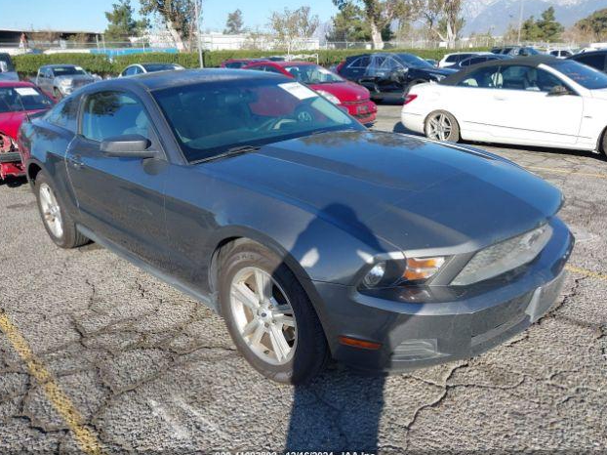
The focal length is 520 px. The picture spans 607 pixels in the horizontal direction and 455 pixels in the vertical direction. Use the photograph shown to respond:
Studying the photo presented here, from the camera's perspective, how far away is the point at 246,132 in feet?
11.5

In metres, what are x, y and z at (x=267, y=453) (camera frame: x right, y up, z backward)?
(-0.16, -1.01, -2.33)

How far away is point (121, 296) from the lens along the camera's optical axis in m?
3.91

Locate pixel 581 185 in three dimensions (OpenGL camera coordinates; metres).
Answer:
(3.33, 0.51, -6.28)

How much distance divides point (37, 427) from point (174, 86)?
7.46 feet

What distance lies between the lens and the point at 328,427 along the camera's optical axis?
2.47m

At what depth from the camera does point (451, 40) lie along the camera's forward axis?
52335 millimetres

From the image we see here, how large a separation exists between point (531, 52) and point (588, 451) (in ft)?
89.8

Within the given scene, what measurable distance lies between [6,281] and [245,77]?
258cm

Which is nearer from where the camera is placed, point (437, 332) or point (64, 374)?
point (437, 332)

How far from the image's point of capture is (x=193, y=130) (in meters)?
3.35

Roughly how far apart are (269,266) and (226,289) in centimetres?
44

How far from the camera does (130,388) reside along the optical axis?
9.25ft

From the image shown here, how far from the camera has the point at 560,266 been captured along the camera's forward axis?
271 cm

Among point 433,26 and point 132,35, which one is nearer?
point 433,26

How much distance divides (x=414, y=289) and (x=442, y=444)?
708 millimetres

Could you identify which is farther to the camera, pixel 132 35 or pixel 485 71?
pixel 132 35

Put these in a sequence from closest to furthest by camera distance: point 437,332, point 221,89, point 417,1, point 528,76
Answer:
point 437,332, point 221,89, point 528,76, point 417,1

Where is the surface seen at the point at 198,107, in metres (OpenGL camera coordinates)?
(-0.70, 0.80, -3.49)

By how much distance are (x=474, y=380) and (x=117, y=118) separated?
2.99 m

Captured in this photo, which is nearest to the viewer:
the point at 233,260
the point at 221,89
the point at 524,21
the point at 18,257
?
the point at 233,260

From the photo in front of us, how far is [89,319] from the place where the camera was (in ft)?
11.8

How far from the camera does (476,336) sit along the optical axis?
92.8 inches
